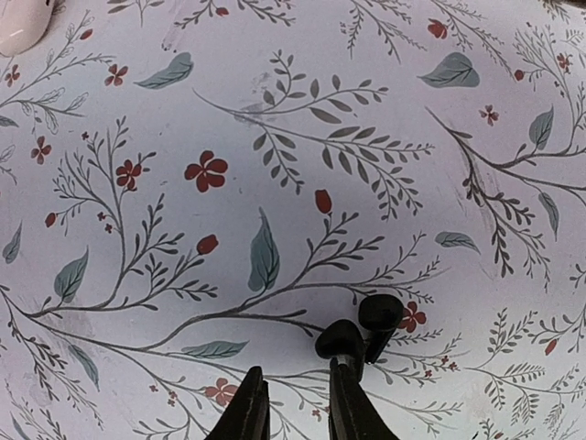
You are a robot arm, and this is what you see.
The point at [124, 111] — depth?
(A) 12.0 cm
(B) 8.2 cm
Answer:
A
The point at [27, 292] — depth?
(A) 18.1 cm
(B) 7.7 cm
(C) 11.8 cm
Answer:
C
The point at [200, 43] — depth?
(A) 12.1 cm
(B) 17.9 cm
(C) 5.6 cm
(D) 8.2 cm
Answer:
A
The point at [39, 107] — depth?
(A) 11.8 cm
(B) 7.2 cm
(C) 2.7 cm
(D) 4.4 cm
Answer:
A
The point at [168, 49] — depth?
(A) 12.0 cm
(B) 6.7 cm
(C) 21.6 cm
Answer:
A
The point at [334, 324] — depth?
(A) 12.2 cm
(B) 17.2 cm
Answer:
A
